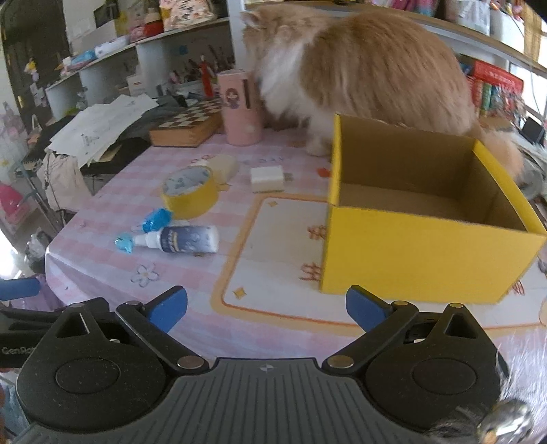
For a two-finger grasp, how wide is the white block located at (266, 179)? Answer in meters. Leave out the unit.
0.050
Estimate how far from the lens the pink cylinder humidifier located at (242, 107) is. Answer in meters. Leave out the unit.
0.475
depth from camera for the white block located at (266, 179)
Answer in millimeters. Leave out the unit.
388
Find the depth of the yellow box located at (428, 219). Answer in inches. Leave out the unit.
6.5
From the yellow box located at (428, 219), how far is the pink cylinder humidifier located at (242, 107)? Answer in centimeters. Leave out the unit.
42.6
